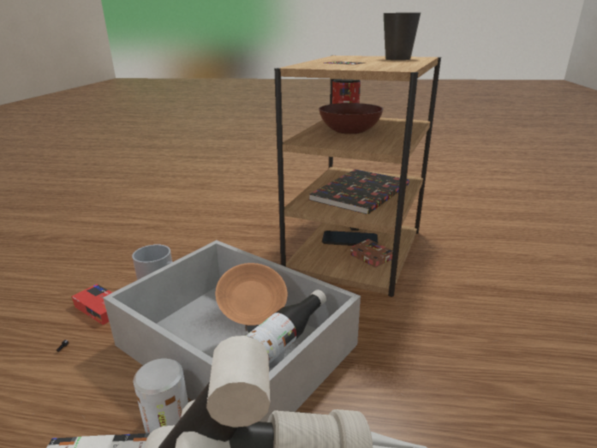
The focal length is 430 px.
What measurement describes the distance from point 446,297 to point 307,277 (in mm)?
367

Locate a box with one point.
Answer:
[372,253]

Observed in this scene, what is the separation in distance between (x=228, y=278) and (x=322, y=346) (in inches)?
9.42

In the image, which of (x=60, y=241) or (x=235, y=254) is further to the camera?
(x=60, y=241)

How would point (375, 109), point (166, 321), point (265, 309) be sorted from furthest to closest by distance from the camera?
1. point (375, 109)
2. point (166, 321)
3. point (265, 309)

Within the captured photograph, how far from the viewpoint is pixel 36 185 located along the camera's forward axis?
1772 mm

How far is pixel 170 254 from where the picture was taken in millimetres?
1018

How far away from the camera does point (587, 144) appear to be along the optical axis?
88.54 inches

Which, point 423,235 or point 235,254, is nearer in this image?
point 235,254

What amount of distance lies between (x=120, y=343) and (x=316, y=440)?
0.558 meters

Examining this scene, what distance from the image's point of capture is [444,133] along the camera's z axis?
2.503 meters

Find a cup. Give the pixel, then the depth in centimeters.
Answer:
(400, 34), 102.2 centimeters

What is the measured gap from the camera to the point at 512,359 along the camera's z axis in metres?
0.835

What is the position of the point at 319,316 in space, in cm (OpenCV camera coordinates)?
(4.5, 19.5, 89.8)

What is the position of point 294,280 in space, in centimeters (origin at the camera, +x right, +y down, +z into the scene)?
(-0.9, 12.0, 90.7)

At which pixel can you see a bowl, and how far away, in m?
[350,121], 1.015 m

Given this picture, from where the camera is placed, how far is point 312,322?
3.017 ft

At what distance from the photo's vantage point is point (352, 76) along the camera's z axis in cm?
86.7

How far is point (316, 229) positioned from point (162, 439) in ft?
2.986

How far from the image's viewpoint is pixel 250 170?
1.914 m

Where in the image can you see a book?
(358, 191)
